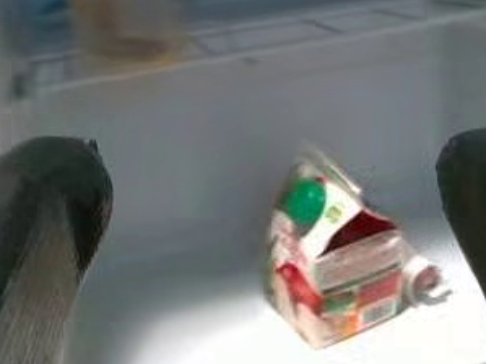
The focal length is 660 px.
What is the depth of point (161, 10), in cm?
41.5
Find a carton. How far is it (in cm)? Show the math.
Location: (335, 257)
Endpoints: (274, 203), (386, 321)
Span in the image = sqrt((386 - 274)^2 + (321 - 203)^2) = 163 px
Physical span: about 11.0 cm
Distance from the camera = focal length * physical span / span in the image = 660 * 11.0 / 163 = 44.5 cm
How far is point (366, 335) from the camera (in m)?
0.44
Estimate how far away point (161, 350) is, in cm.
44.9
